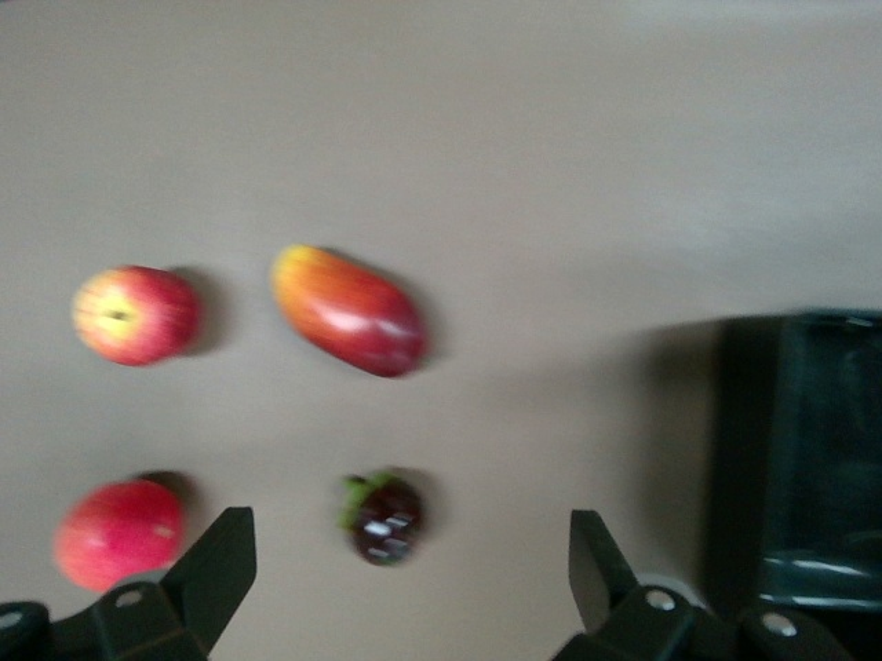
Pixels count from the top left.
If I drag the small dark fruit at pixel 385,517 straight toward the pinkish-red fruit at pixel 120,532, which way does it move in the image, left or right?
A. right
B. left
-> B
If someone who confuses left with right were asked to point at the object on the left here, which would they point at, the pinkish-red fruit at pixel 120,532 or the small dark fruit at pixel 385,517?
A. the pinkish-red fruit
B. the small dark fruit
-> B
